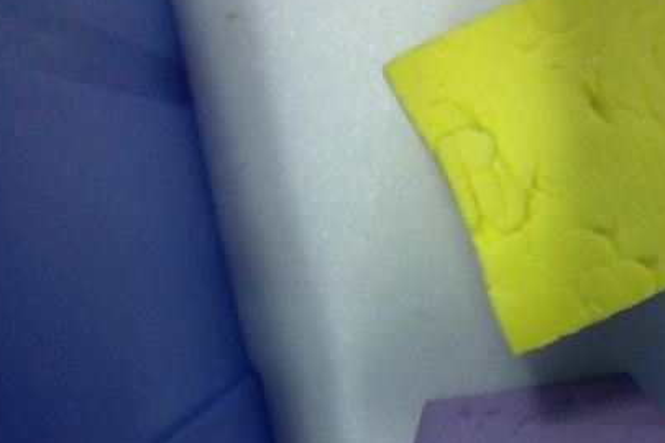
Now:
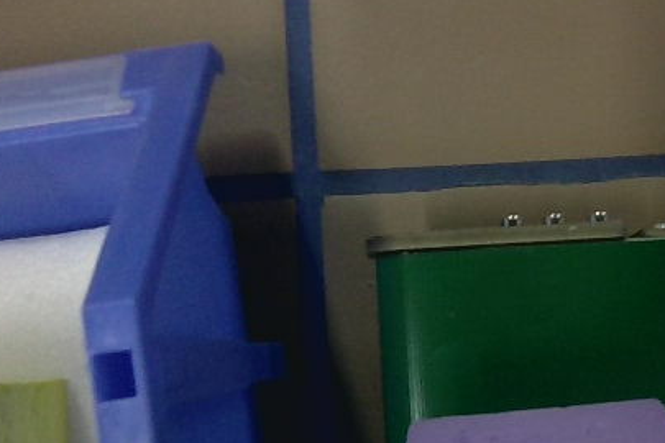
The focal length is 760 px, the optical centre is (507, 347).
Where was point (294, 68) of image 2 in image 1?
out of view
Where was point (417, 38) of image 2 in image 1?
out of view
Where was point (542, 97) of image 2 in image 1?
out of view
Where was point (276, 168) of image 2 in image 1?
out of view
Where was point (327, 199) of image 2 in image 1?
out of view
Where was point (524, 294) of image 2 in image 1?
out of view
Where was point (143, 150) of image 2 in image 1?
out of view
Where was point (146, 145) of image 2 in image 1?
out of view
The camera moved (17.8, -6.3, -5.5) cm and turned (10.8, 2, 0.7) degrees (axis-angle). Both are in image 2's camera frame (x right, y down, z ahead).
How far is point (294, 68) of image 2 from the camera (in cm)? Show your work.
In image 1: out of view, so can't triangulate
Depth ~ 29.8 cm
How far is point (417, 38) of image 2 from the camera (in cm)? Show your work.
In image 1: out of view, so can't triangulate
Depth ~ 30.1 cm
